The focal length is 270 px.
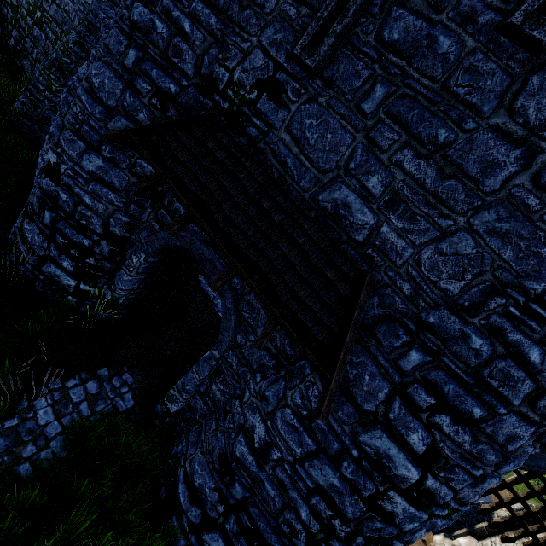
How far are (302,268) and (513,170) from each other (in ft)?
9.90

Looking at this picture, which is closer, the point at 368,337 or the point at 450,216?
the point at 450,216

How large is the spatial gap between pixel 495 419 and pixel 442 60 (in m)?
4.87

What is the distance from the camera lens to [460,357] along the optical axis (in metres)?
3.72

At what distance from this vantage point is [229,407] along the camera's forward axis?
5.94 metres

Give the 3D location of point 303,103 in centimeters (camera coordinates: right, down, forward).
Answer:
(52, -289, 465)

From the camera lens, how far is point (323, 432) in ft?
14.3

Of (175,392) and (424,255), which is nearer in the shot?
(424,255)

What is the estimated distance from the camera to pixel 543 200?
11.2 ft

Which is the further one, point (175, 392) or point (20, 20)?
point (20, 20)

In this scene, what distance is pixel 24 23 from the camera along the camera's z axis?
13797 mm

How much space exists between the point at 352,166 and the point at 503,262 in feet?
8.20

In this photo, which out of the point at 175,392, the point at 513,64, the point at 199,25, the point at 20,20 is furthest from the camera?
the point at 20,20

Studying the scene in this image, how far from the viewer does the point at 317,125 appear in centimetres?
458

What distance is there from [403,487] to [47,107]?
16.1m

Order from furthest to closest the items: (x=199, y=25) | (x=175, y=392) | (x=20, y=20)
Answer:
(x=20, y=20) > (x=175, y=392) > (x=199, y=25)

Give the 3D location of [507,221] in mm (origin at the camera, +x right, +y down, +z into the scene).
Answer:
(3076, -678, 3586)

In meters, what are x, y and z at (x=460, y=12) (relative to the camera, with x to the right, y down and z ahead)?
(2.46, -3.42, 3.58)

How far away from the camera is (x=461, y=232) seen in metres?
3.82

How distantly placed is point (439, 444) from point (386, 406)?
0.79 m

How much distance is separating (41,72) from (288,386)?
14612 millimetres

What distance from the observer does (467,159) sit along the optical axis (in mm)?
3711

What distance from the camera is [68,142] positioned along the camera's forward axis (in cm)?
607
